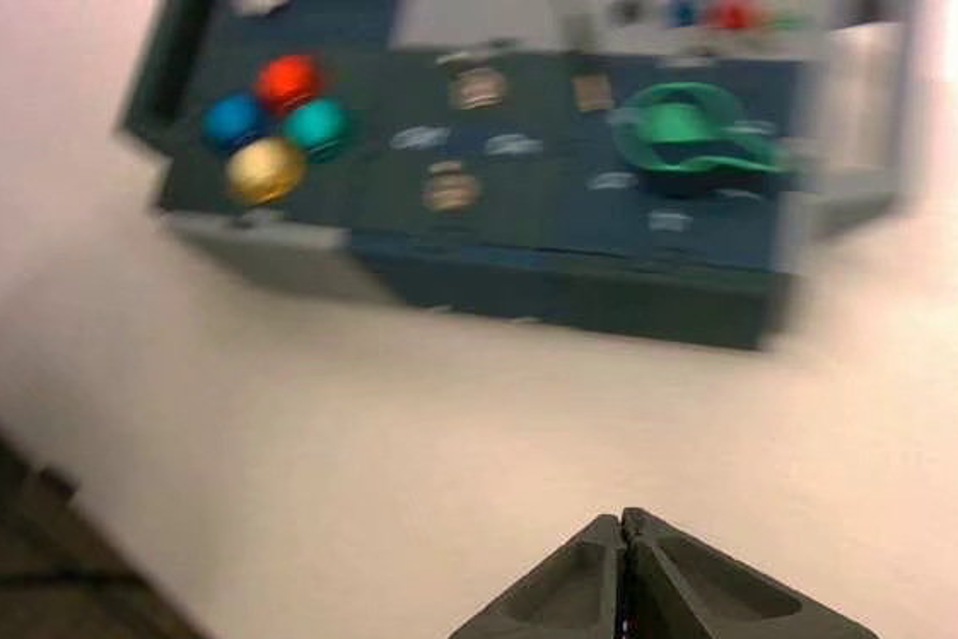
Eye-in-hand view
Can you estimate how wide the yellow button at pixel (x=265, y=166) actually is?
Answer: 4cm
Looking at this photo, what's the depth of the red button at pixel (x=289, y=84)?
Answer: 35cm
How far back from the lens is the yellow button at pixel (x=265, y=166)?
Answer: 34cm
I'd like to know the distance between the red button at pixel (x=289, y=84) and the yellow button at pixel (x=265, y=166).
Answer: 4cm
